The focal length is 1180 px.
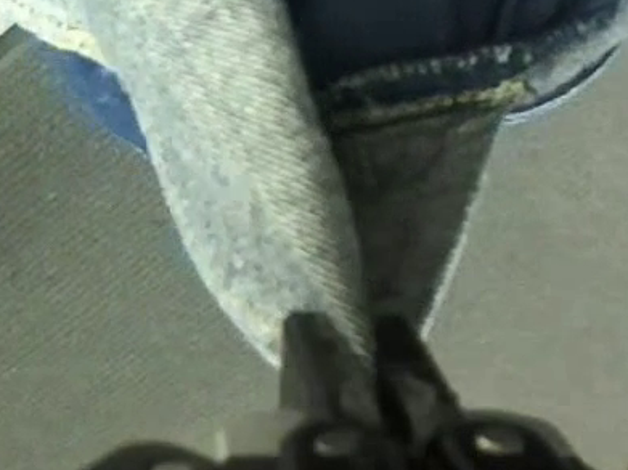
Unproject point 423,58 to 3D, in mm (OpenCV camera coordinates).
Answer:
(15, -26, 175)

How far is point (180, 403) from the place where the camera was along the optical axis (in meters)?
1.78

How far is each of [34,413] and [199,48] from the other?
5.425ft

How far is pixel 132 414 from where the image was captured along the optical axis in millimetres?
1773

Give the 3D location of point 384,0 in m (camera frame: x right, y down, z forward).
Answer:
(0.010, -0.034, 0.174)

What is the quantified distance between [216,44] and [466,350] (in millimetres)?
1707

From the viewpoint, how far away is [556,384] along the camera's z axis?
6.270 ft

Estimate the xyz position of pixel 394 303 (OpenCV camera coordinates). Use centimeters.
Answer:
(1.0, 0.9, 16.3)

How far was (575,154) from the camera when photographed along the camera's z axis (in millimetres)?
1652

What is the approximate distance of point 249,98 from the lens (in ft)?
0.51

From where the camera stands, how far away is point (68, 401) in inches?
68.20

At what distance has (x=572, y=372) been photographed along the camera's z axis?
1.90 m

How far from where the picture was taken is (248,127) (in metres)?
0.16

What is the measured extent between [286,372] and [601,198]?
160.0cm

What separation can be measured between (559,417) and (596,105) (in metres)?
0.58

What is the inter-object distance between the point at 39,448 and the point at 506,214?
0.78m

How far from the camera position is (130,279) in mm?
1619
